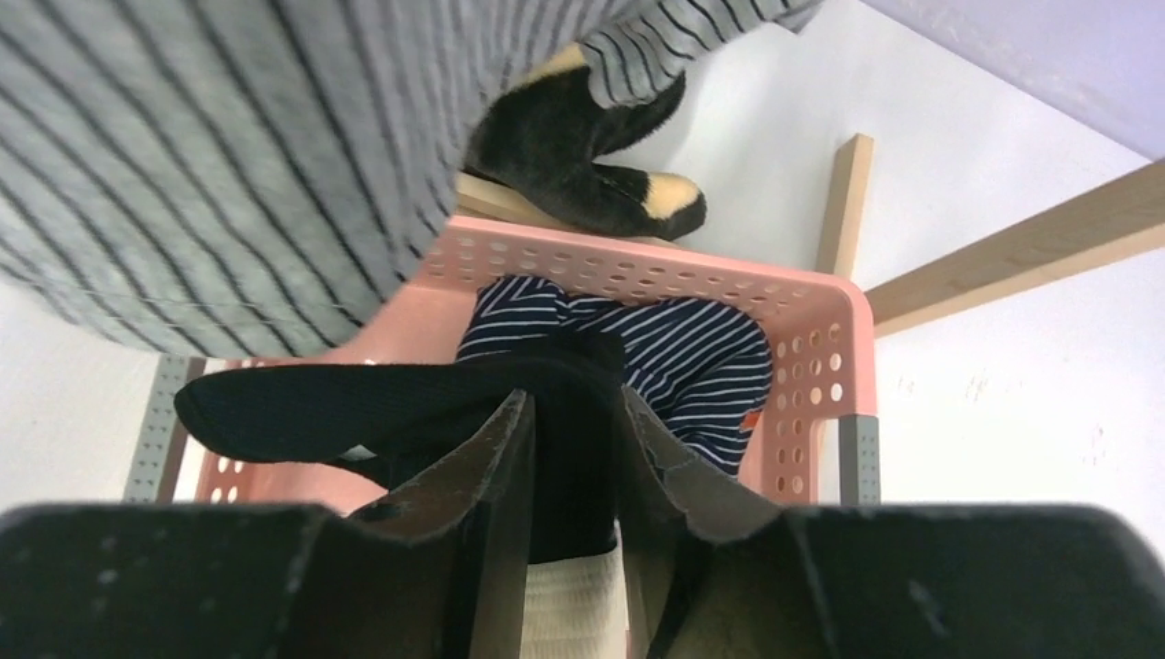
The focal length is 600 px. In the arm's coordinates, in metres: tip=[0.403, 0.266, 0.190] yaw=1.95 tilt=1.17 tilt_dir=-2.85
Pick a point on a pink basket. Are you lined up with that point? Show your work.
Pink basket: at (811, 309)
Where the gripper would land if lowered vertically: (513, 450)
Gap right in the image: about 0.143 m
Gap up in the image: about 0.067 m
Image right, in the arm's axes = (cos(yaw), sin(yaw)) = (cos(1.95), sin(1.95)) = (-0.370, 0.929)
Image up, in the arm's axes = (-sin(yaw), cos(yaw)) = (-0.929, -0.370)
Move = gap right * image right + gap up * image up = 0.143 * (-0.370, 0.929) + 0.067 * (-0.929, -0.370) = (-0.115, 0.108) m
New position = tip + move = (0.403, 0.266) + (-0.115, 0.108) = (0.288, 0.374) m
Distance to move = sqrt((-0.115)^2 + 0.108^2) = 0.158 m
Lined up (within 0.02 m)? 0.158 >= 0.02, so no
